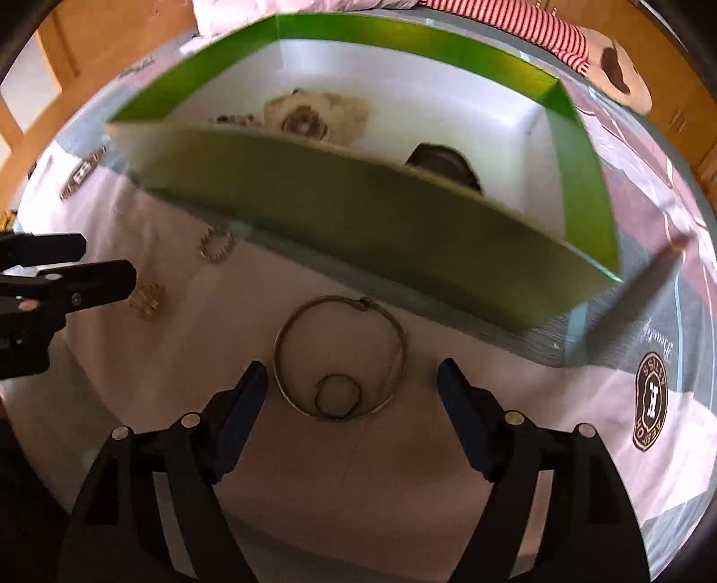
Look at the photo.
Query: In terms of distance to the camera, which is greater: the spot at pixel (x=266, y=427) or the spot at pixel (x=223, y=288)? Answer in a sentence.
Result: The spot at pixel (x=223, y=288) is deeper.
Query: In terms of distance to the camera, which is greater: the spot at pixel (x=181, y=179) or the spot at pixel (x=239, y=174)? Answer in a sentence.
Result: The spot at pixel (x=181, y=179) is deeper.
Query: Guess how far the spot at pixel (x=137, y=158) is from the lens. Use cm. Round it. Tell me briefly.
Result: Around 12 centimeters.
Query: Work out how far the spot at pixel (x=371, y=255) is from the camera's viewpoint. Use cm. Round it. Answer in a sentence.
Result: It's roughly 12 centimeters from the lens.
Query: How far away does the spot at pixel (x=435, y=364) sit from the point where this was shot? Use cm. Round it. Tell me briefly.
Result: Around 12 centimeters.
